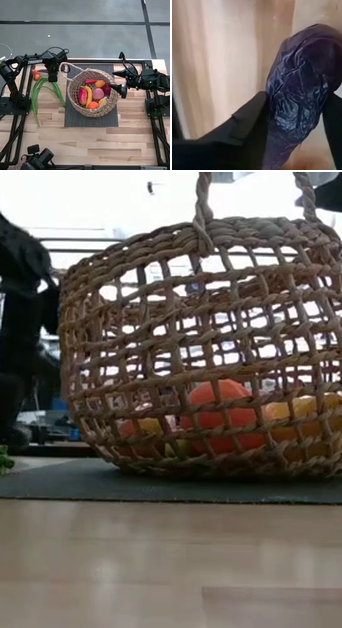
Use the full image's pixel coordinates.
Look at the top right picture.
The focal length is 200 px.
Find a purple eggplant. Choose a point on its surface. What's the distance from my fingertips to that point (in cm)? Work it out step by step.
Where the fingertips would meet: at (299, 101), depth ≈ 11.0 cm
Purple eggplant: at (310, 78), depth ≈ 9.0 cm
Ahead = object depth − fingertip depth = 9.0 − 11.0 = -2.0 cm
Right of the fingertips ≈ 0.3 cm
Down from the fingertips ≈ -1.4 cm
Straight-line distance = √(ahead² + right² + down²) = √((-2.0)² + 0.3² + (-1.4)²) = 2.5 cm
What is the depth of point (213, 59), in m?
0.158
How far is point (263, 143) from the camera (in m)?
0.088
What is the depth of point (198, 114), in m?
0.197
